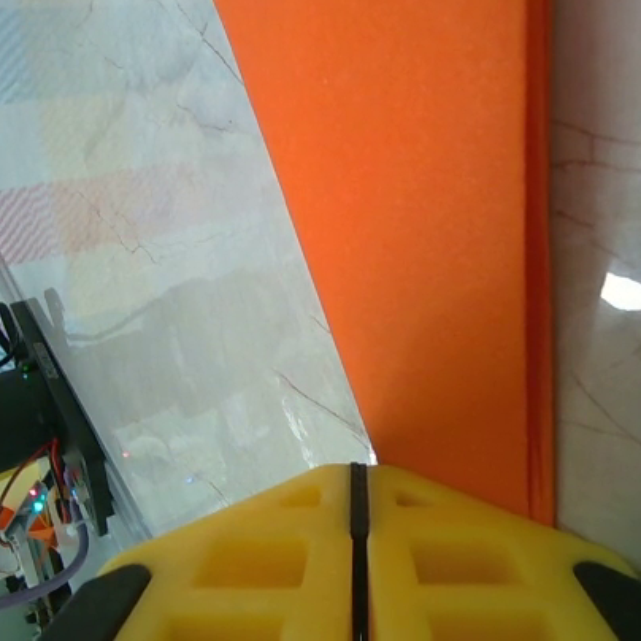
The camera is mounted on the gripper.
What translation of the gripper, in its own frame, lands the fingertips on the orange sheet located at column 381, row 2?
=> 0.2 centimetres right, then 6.8 centimetres up, then 0.7 centimetres forward
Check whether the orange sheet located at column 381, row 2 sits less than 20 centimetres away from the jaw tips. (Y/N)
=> Y
